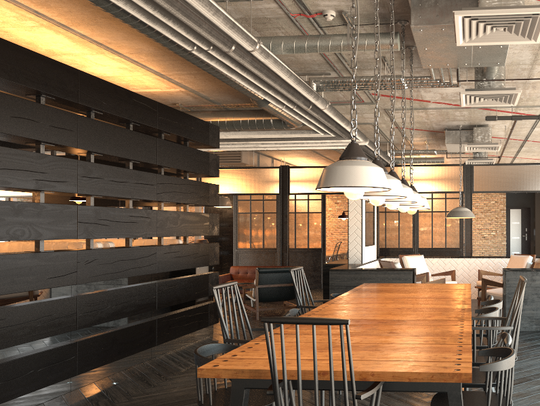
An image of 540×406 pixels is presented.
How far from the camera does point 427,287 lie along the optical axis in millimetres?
5364

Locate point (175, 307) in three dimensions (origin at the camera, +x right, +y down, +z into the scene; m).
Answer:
(-1.04, 1.21, 6.98)

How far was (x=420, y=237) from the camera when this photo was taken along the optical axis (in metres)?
12.5

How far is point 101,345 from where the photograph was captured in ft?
18.6

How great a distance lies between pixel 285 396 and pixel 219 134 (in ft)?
19.8

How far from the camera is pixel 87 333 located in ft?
18.3

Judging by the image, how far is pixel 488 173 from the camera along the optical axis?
11.0 meters

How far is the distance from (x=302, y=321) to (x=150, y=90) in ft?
19.7

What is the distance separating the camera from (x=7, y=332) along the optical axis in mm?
4688

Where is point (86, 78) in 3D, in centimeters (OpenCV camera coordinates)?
(-153, -108, 556)

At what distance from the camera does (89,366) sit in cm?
551

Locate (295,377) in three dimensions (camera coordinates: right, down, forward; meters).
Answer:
(0.11, 0.72, 2.36)

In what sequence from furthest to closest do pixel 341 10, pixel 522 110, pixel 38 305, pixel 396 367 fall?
1. pixel 522 110
2. pixel 38 305
3. pixel 341 10
4. pixel 396 367

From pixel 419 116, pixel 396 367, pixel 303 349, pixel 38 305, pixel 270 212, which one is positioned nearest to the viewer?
pixel 396 367

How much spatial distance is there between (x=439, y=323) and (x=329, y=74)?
148 inches

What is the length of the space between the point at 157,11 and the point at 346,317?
2267 mm

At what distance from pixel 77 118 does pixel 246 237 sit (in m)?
8.65

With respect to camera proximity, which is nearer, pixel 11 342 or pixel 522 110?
pixel 11 342

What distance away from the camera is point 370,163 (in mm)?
2601

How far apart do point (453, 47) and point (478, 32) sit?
31.6 inches

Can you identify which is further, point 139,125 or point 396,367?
point 139,125

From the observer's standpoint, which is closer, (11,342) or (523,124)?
(11,342)

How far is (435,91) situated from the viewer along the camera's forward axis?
6855mm
